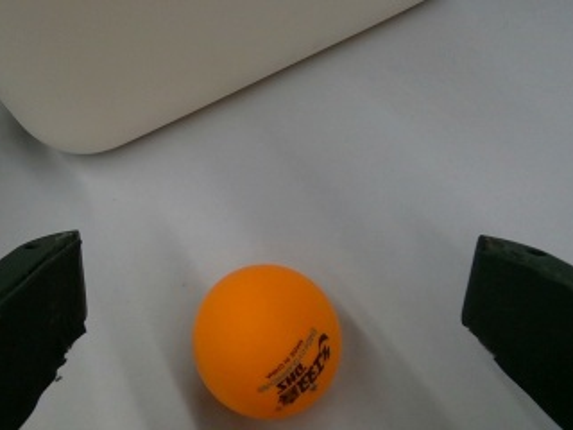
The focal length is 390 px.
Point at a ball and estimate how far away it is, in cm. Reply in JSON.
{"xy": [267, 341], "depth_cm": 9.0}
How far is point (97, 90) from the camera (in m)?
0.145
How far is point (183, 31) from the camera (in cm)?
14.3
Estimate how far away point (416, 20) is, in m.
0.211
